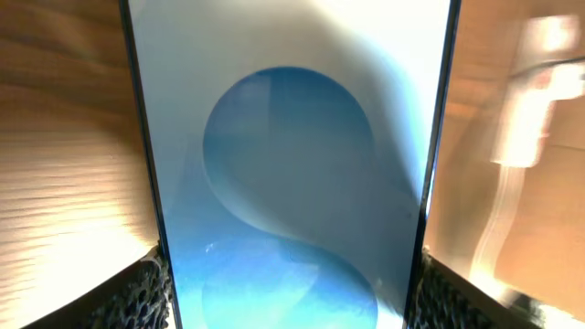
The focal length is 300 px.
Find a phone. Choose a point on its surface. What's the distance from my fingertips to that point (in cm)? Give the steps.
Where the fingertips would meet: pixel (291, 270), depth ≈ 9.5 cm
Phone: pixel (291, 88), depth ≈ 7.2 cm
Forward = object depth - fingertip depth = 7.2 - 9.5 = -2.3 cm
Right of the fingertips ≈ 0.0 cm
Down from the fingertips ≈ -5.2 cm
Total distance = sqrt(forward^2 + right^2 + down^2) = sqrt((-2.3)^2 + 0.0^2 + (-5.2)^2) = 5.7 cm
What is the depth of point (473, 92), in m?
0.32
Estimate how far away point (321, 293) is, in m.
0.09
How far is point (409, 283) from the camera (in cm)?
9.1
